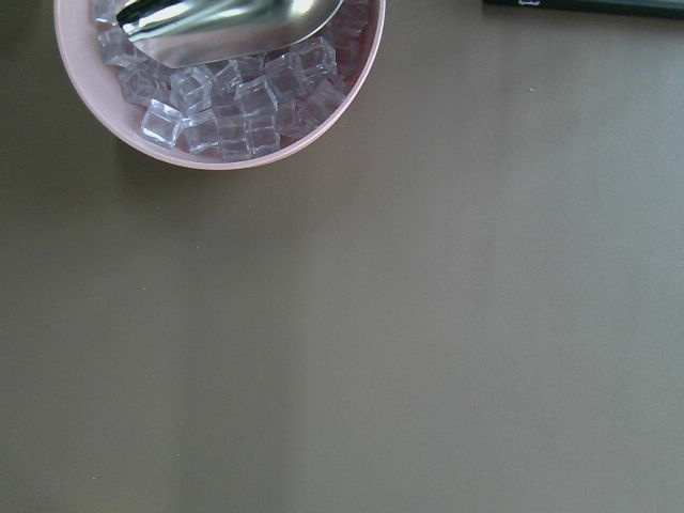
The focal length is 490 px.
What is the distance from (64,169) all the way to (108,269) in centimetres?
8.8

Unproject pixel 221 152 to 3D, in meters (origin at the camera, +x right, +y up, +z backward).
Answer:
(-0.084, 0.071, -0.341)

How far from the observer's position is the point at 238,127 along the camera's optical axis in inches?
13.31

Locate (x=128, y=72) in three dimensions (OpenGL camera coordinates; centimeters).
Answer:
(-14.6, 12.5, -33.6)

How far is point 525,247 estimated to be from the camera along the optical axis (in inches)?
15.12

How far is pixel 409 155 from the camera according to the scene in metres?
0.39

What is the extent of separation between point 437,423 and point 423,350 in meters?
0.06

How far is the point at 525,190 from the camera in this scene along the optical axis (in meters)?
0.38

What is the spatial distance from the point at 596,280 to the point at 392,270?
15.8cm

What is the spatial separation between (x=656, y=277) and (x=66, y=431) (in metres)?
0.48

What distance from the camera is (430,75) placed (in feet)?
1.27

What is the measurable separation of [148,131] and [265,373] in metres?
0.20

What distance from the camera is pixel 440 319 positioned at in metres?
0.39

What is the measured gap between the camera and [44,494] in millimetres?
395

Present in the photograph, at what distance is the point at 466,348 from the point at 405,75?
21.9 cm

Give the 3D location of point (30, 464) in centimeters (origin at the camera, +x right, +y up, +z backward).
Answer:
(-25.2, -16.9, -39.5)

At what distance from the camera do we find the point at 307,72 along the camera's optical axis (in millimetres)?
327

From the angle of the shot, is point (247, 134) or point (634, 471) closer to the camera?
point (247, 134)

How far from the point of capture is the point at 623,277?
15.04 inches

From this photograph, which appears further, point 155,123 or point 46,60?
point 46,60

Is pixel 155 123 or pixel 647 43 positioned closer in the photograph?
pixel 155 123
